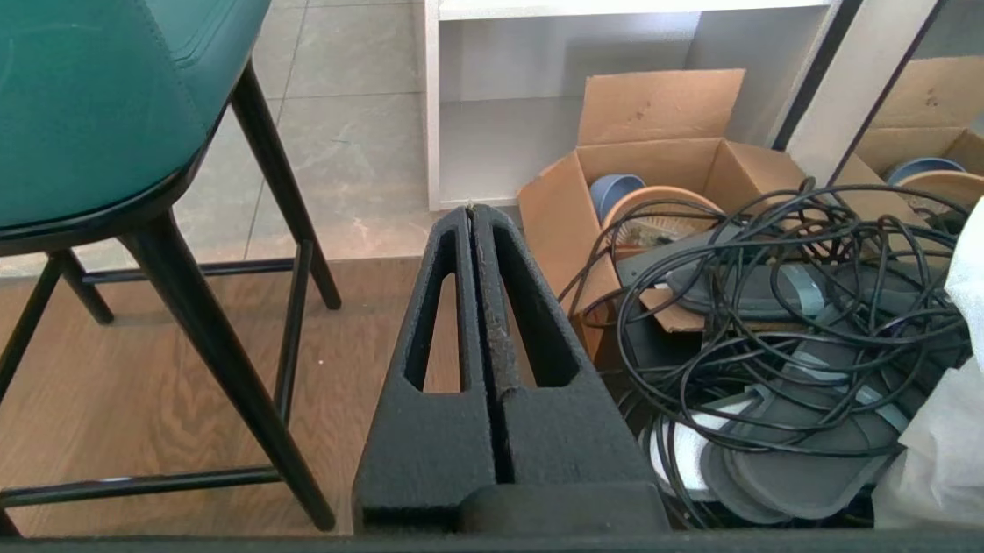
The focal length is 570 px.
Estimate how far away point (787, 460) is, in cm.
45.5
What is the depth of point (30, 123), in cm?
28.6
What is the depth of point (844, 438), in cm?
46.0
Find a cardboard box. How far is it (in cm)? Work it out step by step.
Pixel: (654, 113)
Edge pixels: (520, 210), (730, 116)
Apparent size = sqrt((730 - 520)^2 + (210 - 116)^2) = 230 px
True size ≈ 35.5 cm
Distance = focal length * true size / apparent size = 570 * 35.5 / 230 = 88.0 cm
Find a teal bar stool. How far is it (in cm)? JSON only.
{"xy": [58, 34], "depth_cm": 26.6}
